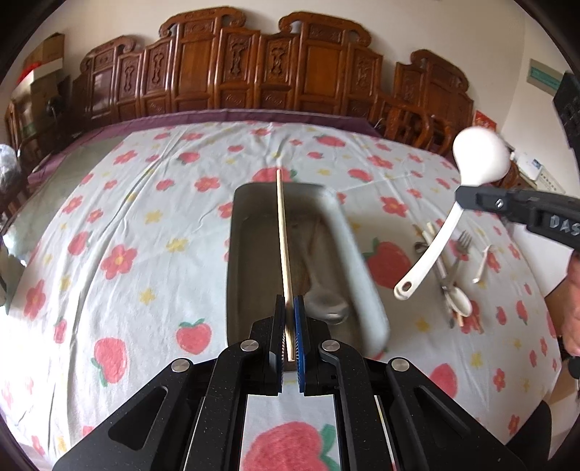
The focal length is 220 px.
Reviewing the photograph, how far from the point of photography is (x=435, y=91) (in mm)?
923

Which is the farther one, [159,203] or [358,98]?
[358,98]

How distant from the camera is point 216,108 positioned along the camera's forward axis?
3.273ft

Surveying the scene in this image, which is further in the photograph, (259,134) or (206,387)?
(259,134)

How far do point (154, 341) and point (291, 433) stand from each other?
0.147 metres

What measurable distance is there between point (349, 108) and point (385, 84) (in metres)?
0.318

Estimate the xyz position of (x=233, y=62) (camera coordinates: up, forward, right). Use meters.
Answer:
(0.972, 0.849, -0.298)

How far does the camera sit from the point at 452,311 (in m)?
0.224

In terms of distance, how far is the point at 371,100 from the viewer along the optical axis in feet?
3.297

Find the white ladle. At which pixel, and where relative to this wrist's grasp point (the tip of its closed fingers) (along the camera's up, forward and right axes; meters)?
(446, 225), offset (0.052, 0.015, 0.124)

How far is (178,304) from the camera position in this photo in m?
0.198

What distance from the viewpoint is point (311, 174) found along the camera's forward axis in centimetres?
38.2

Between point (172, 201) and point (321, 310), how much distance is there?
26.0cm

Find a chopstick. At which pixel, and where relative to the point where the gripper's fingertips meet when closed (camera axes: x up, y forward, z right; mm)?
(283,232), offset (45, 27, -4)

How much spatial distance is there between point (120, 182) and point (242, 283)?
33.4 cm

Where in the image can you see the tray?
(346, 246)

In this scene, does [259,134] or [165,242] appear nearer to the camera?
[165,242]

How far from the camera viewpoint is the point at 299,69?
904 millimetres

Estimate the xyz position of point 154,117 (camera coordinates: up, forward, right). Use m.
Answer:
(0.712, 0.906, -0.743)

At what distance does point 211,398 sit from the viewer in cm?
4.9
